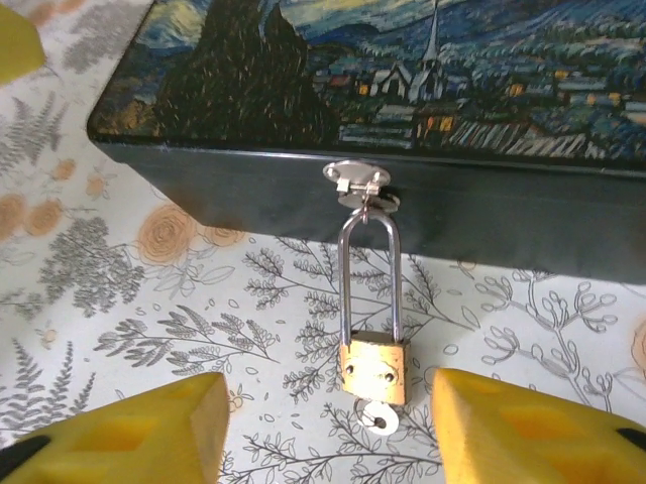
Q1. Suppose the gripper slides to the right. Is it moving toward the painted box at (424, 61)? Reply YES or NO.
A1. YES

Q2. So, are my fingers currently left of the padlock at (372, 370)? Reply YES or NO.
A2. YES

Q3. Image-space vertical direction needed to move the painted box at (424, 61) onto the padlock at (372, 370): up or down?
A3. down

